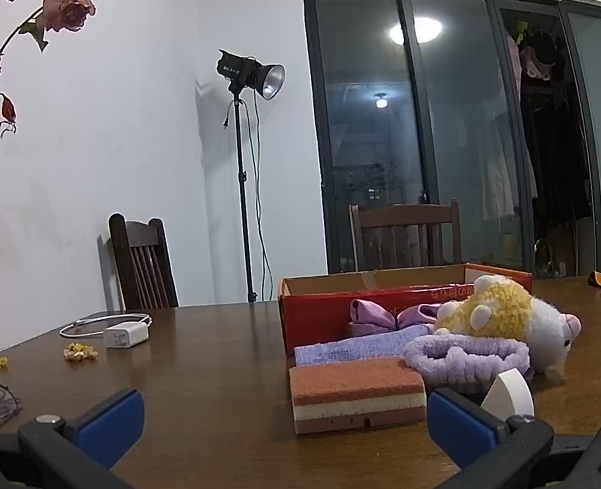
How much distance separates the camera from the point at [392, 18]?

approximately 7.7 feet

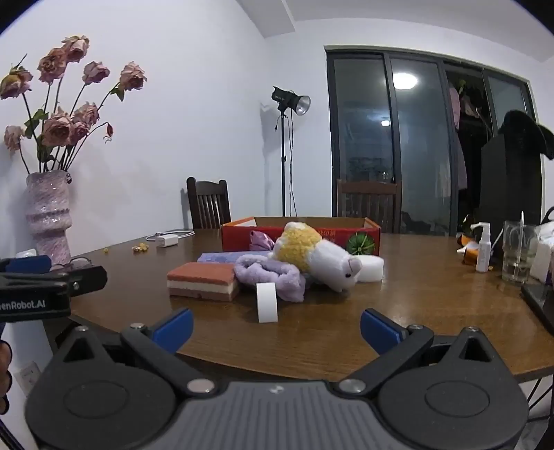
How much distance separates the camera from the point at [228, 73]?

approximately 4.6 feet

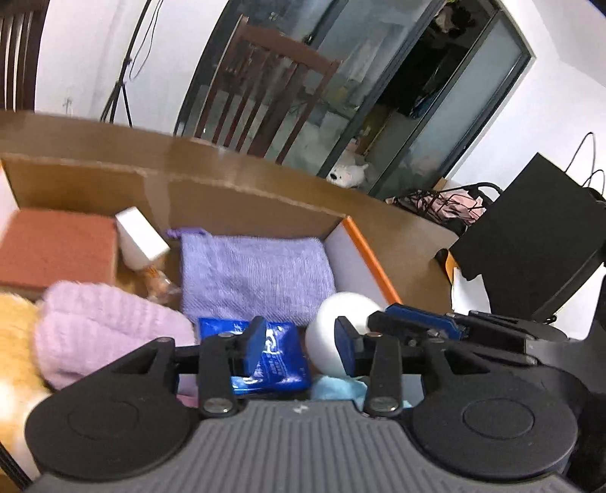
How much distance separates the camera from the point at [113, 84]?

approximately 3.7 feet

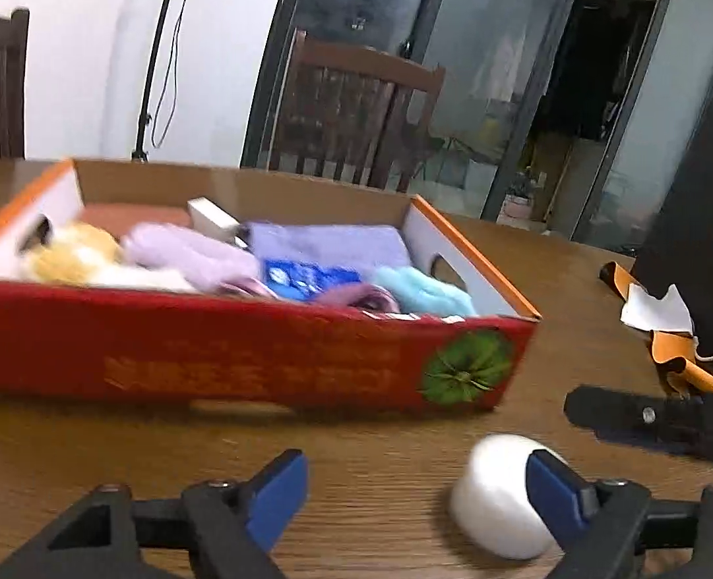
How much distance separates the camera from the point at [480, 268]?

approximately 1.1 feet

